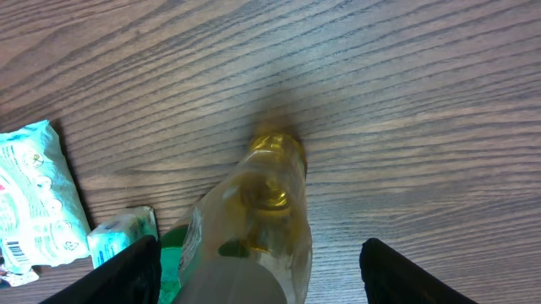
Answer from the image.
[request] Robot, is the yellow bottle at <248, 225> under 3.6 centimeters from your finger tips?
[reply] Yes
